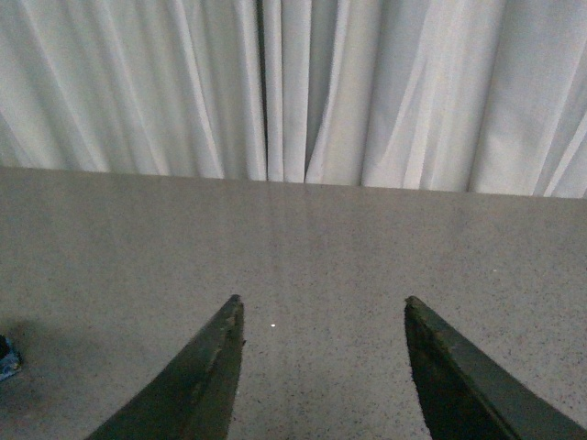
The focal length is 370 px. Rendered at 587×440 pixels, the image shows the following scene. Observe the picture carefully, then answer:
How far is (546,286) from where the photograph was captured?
0.42m

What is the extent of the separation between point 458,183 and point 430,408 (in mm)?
631

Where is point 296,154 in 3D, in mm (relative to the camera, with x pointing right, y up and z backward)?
(5, 124, -646)

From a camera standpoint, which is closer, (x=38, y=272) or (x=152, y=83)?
(x=38, y=272)

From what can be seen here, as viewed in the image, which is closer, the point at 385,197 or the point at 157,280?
the point at 157,280

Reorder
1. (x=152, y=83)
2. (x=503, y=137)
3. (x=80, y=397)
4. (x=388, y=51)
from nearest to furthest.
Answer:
(x=80, y=397) < (x=388, y=51) < (x=503, y=137) < (x=152, y=83)

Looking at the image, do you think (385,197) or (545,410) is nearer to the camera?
(545,410)

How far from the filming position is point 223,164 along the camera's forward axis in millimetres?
716

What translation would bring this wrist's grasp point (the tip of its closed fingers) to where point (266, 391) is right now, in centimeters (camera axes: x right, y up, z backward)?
(-3.2, -12.7, -22.5)

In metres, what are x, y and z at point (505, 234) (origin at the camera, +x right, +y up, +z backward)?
(0.300, -0.014, -0.513)

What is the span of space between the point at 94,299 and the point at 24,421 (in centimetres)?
15.0

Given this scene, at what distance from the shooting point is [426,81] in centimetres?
51.7

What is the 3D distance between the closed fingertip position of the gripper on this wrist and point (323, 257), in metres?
0.39

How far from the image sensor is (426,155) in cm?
60.8

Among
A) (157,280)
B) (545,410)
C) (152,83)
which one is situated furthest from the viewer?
(152,83)

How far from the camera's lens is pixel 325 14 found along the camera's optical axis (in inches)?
20.26

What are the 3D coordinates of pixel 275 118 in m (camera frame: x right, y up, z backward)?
(-0.030, 0.177, -0.612)

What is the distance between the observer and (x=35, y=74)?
68.1 centimetres

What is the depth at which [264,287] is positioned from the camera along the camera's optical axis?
44.5cm

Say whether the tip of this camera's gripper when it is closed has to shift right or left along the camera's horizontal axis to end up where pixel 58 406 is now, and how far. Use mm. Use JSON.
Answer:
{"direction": "left", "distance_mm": 219}

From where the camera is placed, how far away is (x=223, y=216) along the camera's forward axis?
0.60 metres

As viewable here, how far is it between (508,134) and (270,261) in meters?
0.41

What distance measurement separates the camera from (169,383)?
6.7cm

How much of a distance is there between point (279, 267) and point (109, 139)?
1.654ft

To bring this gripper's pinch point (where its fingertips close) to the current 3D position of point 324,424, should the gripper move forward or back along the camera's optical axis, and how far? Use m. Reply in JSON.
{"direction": "forward", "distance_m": 0.199}

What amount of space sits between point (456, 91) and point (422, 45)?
10.7cm

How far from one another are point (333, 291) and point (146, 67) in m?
0.52
